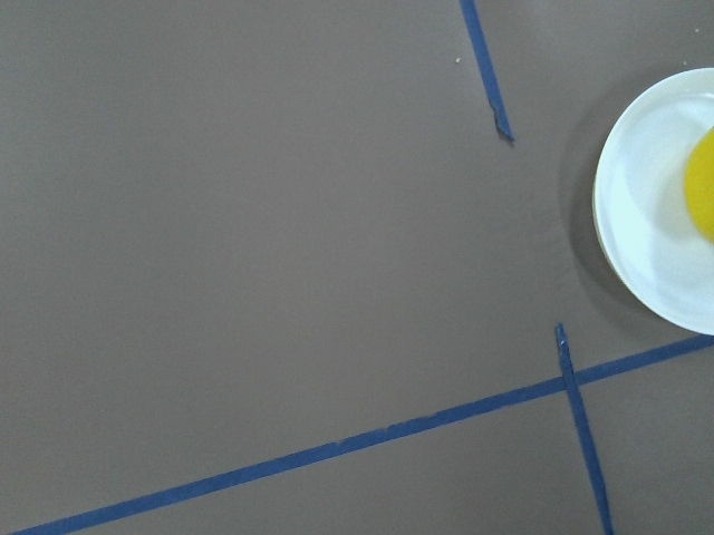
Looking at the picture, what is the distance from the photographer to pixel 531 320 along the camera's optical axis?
0.364 metres

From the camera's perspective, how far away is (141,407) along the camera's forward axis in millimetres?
350

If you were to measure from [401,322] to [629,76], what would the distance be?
248 millimetres

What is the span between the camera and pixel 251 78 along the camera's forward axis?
36.6cm

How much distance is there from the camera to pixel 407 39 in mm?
374

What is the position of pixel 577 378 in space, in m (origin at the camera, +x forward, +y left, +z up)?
(0.364, -0.155, -0.076)

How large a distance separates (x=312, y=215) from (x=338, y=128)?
65 mm

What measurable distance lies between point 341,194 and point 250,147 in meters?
0.072

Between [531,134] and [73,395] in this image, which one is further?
[531,134]

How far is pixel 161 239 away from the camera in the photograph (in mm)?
356

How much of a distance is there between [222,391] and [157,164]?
16.3 centimetres

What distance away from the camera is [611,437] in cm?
36.2

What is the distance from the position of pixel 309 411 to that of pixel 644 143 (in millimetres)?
303

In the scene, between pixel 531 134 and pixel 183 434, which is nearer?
pixel 183 434

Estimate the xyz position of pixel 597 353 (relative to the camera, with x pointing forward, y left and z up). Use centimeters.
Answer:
(36.5, -16.9, -5.9)

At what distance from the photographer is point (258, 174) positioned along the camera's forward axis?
362 millimetres

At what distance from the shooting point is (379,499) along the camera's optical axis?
0.353 meters

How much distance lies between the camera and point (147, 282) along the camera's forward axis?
1.162ft

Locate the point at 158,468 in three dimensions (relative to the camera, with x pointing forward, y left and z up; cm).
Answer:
(34.8, 13.3, -13.4)

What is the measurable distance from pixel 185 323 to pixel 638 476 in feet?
1.091
